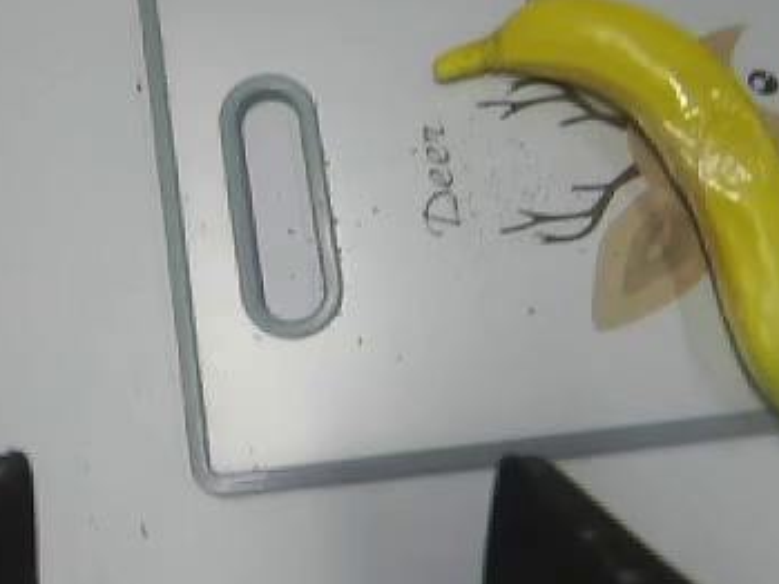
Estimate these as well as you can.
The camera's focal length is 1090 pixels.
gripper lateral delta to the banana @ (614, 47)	Right by 13.3 centimeters
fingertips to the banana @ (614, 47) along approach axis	30.3 centimeters
